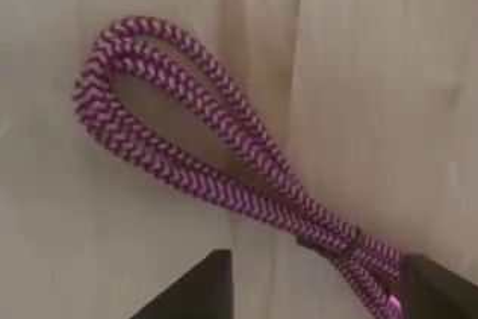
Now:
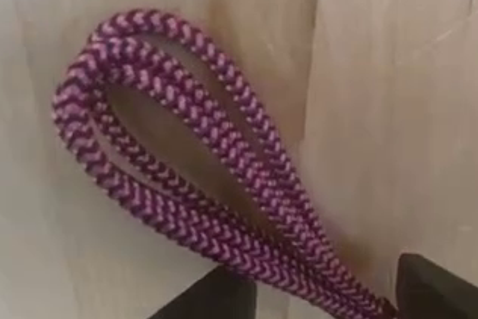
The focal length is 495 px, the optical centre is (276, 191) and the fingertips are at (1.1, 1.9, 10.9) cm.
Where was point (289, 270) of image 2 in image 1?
[273, 209]
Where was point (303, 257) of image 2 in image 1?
[283, 196]
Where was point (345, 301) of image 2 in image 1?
[323, 230]
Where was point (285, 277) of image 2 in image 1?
[270, 213]
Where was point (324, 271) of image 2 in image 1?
[301, 206]
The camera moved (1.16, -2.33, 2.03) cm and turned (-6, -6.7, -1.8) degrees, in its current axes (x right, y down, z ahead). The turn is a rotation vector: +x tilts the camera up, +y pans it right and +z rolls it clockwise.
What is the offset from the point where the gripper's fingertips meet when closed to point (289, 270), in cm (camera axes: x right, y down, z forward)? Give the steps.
Match in image 1: (273, 209)
Lens distortion: small
Without the rotation = (273, 209) rotated by (6, 6.7, 1.8) degrees = (331, 158)
Disparity in y = 158 - 270 = -112 px
Pixels from centre = 158 - 191 = -33 px
Depth = (focal length * move down - pixels from centre * move ahead) / disparity = (495 * (-2.33) - (-33) * 2.03) / (-112) = (-1153.35 - (-66.99)) / (-112) = -1086.36 / (-112) = 9.7 cm
Right of the camera = (x - centre x) * depth / focal length = (289 - 276) * 9.7 / 495 = 0.3 cm
Down from the camera = (y - centre y) * depth / focal length = (270 - 191) * 9.7 / 495 = 1.5 cm
From the fingertips = (right, down, depth) - fingertips = (0.3, 1.5, 9.7) - (1.1, 1.9, 10.9) = (-0.8, -0.4, -1.2) cm
Between the fingers? yes
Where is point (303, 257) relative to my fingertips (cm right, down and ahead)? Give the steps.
Match in image 1: (283, 196)
Lens distortion: small
Without the rotation = (283, 196) rotated by (6, 6.7, 1.8) degrees = (342, 145)
Disparity in y = 145 - 257 = -112 px
Pixels from centre = 145 - 191 = -46 px
Depth = (focal length * move down - pixels from centre * move ahead) / disparity = (495 * (-2.33) - (-46) * 2.03) / (-112) = (-1153.35 - (-93.38)) / (-112) = -1059.97 / (-112) = 9.5 cm
Right of the camera = (x - centre x) * depth / focal length = (303 - 276) * 9.5 / 495 = 0.5 cm
Down from the camera = (y - centre y) * depth / focal length = (257 - 191) * 9.5 / 495 = 1.3 cm
From the fingertips = (right, down, depth) - fingertips = (0.5, 1.3, 9.5) - (1.1, 1.9, 10.9) = (-0.6, -0.6, -1.4) cm
Between the fingers? maybe
